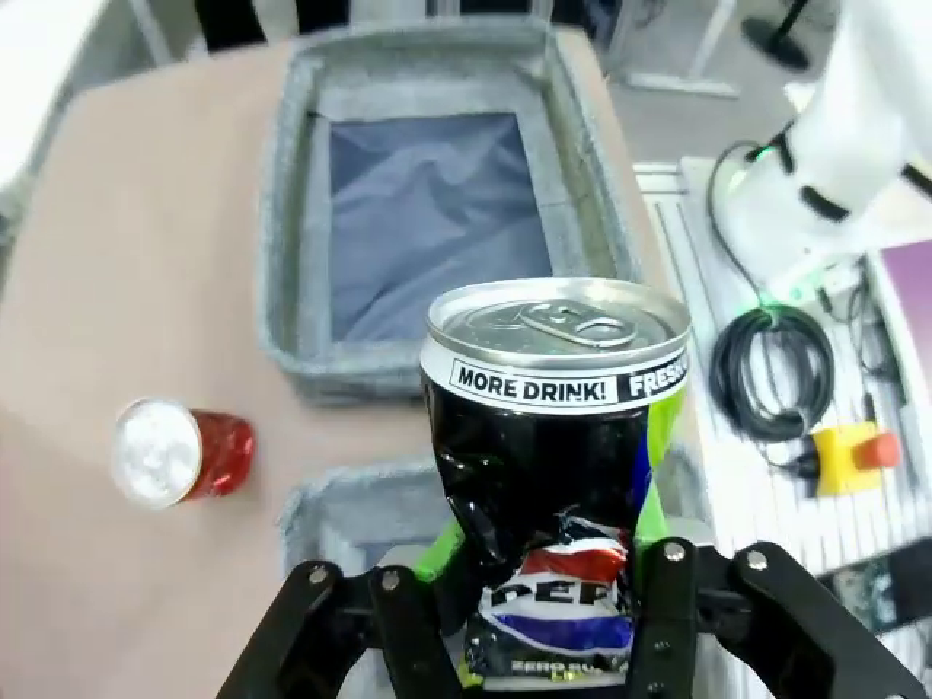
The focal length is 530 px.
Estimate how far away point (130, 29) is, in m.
1.108
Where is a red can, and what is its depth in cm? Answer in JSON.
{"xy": [176, 455], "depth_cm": 21.5}
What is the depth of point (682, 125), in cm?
150.4
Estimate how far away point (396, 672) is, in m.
0.078
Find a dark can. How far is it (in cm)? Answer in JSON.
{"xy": [555, 374], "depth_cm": 9.5}
